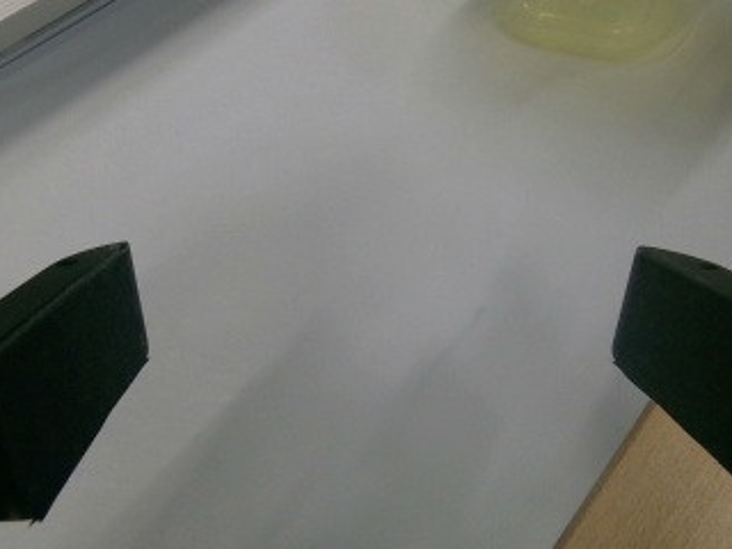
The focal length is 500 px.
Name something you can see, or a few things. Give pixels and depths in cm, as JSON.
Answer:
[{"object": "tub", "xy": [595, 26], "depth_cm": 19.3}]

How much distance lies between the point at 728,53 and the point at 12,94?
26.8 cm

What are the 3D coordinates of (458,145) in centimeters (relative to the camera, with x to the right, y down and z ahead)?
(3.1, -4.3, 16.7)

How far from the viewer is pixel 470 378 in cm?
12.8

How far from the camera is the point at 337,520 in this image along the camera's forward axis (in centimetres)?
11.3

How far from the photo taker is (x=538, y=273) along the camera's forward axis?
0.14m

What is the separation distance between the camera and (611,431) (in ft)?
0.40

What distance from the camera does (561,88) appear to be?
0.18 metres

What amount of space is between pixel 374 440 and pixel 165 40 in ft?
0.58

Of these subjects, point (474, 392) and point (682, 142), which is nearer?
point (474, 392)

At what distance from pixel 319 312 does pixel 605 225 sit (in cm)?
8.9

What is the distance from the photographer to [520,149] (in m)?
0.17

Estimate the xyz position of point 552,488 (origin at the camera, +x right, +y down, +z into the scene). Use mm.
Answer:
(43, 49, 115)

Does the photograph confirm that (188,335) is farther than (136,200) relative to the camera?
No

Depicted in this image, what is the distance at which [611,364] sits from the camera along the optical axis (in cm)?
13.0

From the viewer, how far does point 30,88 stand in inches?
7.32

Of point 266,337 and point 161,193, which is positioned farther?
point 161,193

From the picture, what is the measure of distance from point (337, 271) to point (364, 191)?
0.03 metres
